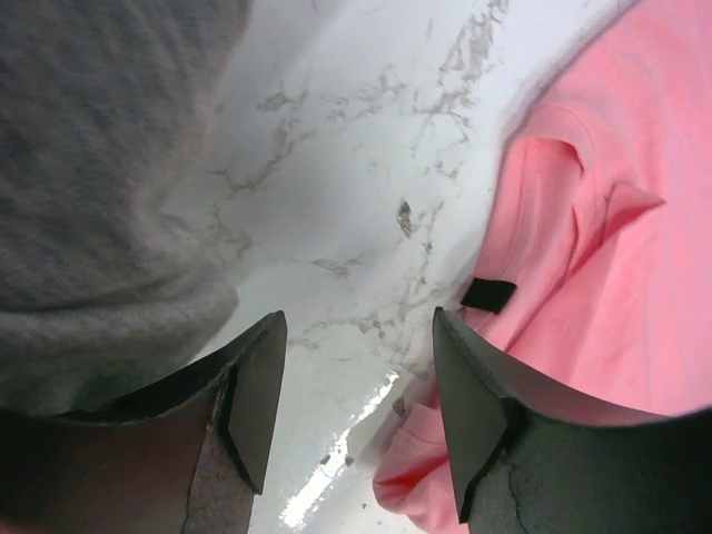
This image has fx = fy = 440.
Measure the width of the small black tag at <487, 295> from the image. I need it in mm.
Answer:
19
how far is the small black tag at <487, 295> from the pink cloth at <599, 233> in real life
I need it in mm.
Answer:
85
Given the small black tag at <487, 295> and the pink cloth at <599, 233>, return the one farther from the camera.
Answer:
pink cloth
